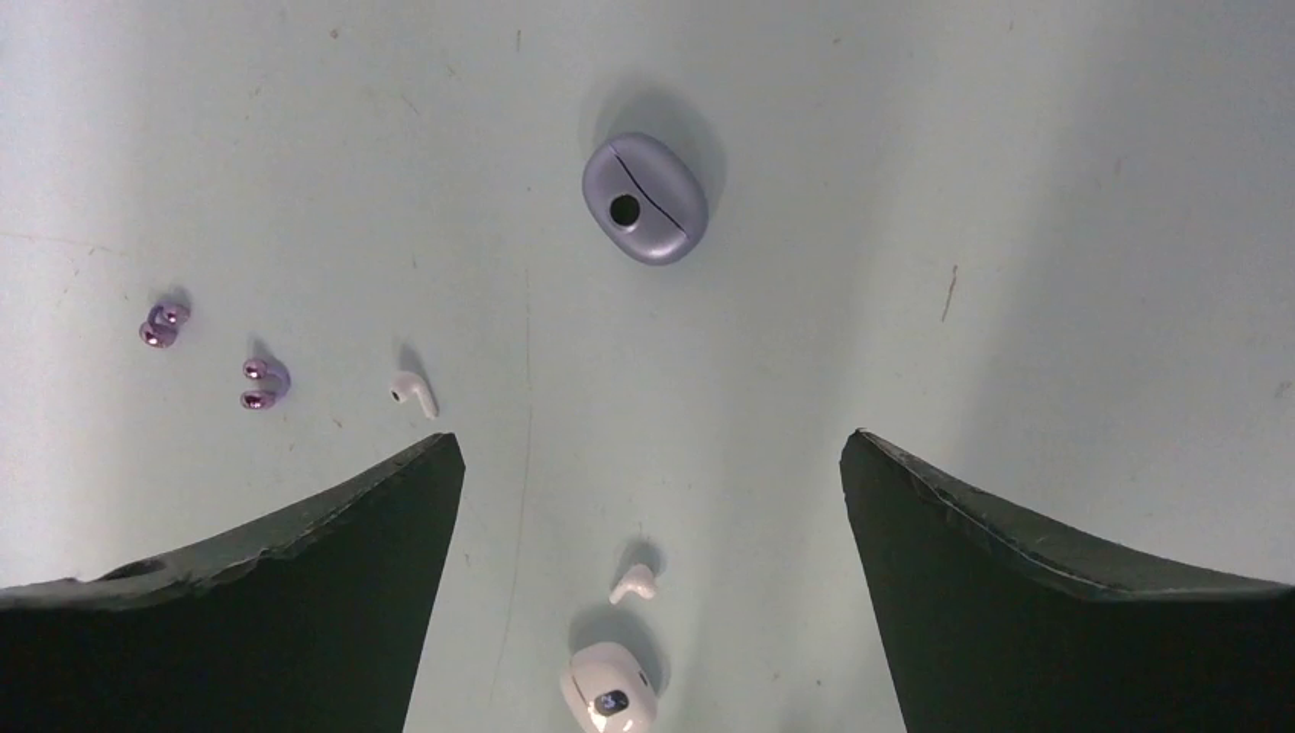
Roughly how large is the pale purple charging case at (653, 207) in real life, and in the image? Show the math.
Real span ≈ 6.2 cm
Edge pixels: (597, 151), (692, 246)
Span in the image = √((692 - 597)² + (246 - 151)²) = 134 px
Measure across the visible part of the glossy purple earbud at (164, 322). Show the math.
Real span ≈ 2.9 cm
Edge pixels: (150, 346), (176, 303)
Span in the image = √((176 - 150)² + (346 - 303)²) = 50 px
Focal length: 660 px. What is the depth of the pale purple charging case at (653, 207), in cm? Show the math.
Distance from the camera = focal length × real span / span in the image = 660 × 6.2 / 134 = 30.5 cm
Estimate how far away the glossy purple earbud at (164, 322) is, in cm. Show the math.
Distance from the camera = focal length × real span / span in the image = 660 × 2.9 / 50 = 38.3 cm
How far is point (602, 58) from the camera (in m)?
0.316
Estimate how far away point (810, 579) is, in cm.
33.4
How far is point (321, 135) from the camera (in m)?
0.355
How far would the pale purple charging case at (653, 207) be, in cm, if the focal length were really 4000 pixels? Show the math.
Distance from the camera = focal length × real span / span in the image = 4000 × 6.2 / 134 = 185.1 cm
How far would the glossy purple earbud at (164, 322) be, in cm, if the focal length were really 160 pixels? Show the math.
Distance from the camera = focal length × real span / span in the image = 160 × 2.9 / 50 = 9.3 cm
